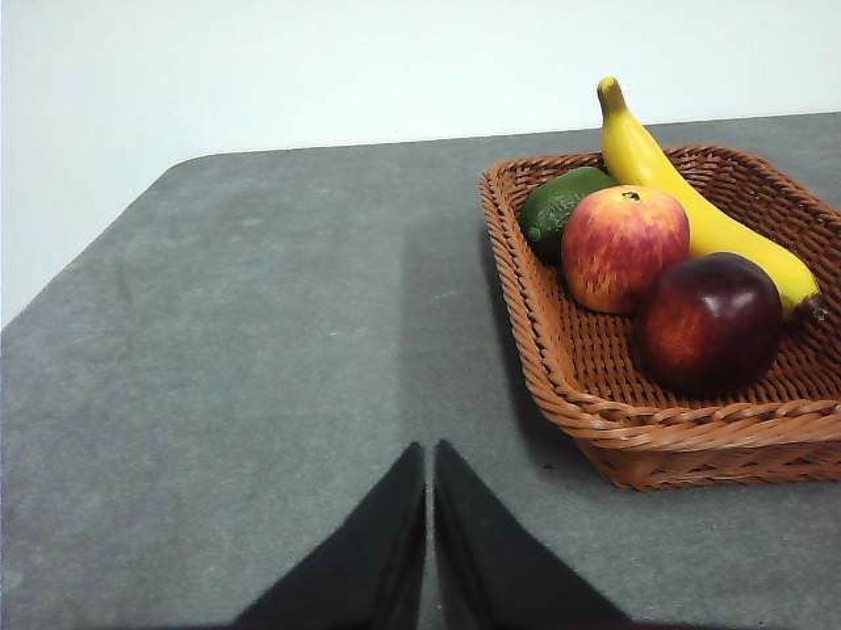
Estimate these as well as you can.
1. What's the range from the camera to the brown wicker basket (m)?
0.312 metres
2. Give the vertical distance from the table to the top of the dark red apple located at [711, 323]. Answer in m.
0.074 metres
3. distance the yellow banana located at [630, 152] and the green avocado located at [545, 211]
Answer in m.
0.071 metres
